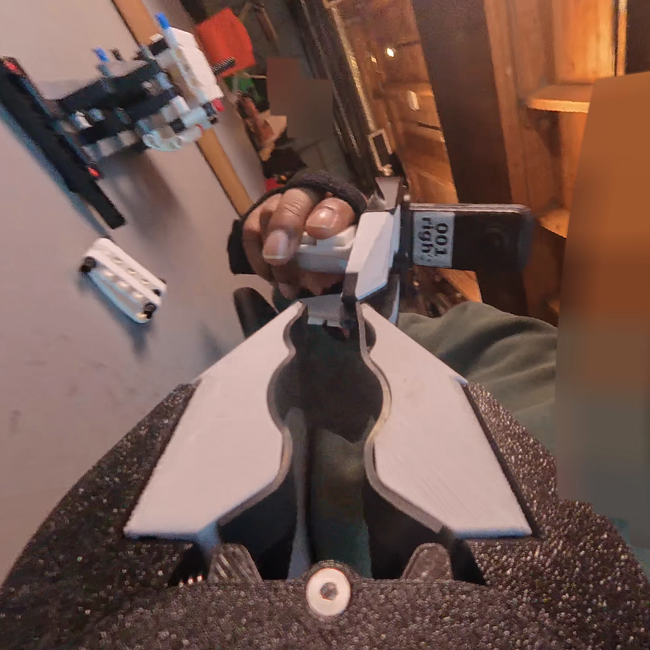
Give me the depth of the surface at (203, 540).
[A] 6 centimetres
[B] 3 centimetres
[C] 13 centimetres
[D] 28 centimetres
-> A
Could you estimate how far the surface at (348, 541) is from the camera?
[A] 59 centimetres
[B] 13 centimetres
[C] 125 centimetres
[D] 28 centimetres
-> D
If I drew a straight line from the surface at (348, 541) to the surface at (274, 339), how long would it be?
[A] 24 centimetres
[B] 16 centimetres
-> A
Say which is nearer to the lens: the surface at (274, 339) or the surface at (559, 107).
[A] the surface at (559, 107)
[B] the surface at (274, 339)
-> B
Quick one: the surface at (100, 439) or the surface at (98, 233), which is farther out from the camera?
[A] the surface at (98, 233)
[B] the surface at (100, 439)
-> A
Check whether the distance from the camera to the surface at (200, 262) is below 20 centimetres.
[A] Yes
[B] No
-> B
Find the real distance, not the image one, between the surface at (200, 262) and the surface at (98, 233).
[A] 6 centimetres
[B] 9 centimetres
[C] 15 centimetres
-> C
